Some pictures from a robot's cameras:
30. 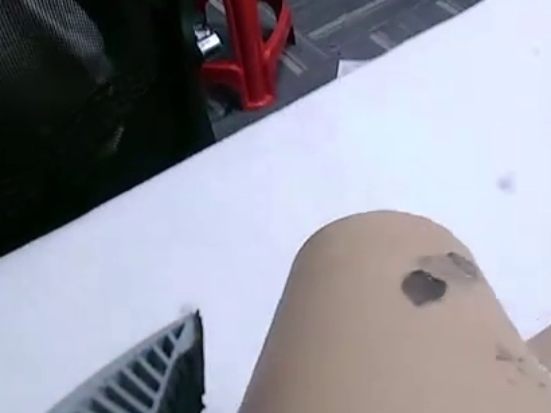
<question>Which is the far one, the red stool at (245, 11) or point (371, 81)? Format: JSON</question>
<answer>{"estimate": "red stool at (245, 11)"}</answer>
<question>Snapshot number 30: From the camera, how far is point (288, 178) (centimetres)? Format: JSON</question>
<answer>{"estimate_cm": 38.6}</answer>
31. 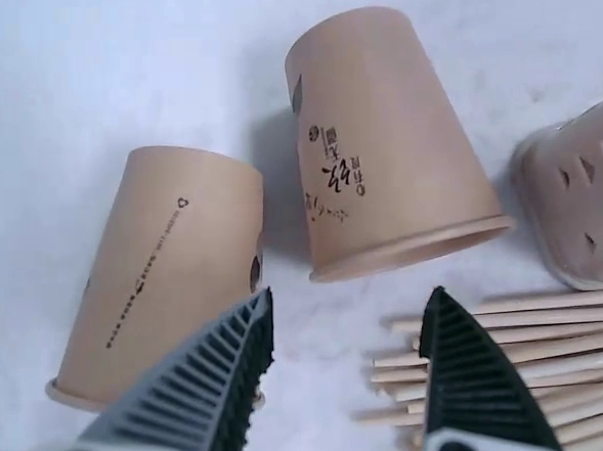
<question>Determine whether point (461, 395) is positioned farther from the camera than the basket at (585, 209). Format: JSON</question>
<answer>{"estimate": false}</answer>
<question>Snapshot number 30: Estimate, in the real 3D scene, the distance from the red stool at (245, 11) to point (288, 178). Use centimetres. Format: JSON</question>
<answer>{"estimate_cm": 83.0}</answer>
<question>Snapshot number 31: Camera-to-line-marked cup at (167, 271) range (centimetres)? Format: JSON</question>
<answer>{"estimate_cm": 14.4}</answer>
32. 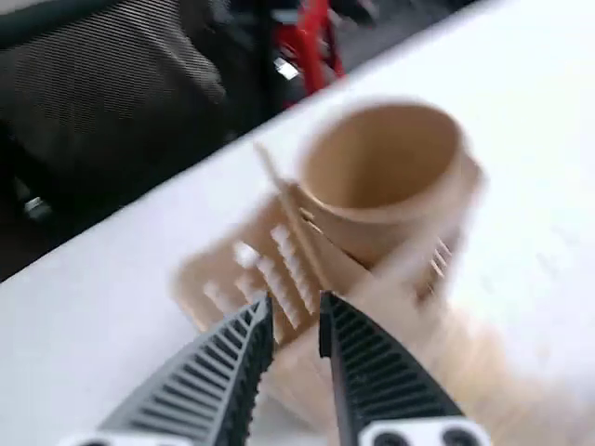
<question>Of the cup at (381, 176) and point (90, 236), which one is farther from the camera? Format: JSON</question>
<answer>{"estimate": "point (90, 236)"}</answer>
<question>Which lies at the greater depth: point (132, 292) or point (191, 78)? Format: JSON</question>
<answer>{"estimate": "point (191, 78)"}</answer>
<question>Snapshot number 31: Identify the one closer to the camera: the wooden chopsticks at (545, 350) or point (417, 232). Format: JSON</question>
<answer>{"estimate": "point (417, 232)"}</answer>
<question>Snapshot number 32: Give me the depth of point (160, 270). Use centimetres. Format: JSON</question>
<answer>{"estimate_cm": 37.5}</answer>
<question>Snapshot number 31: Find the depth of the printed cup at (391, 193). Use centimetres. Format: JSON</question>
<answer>{"estimate_cm": 13.7}</answer>
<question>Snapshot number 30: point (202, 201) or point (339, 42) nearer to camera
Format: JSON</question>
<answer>{"estimate": "point (202, 201)"}</answer>
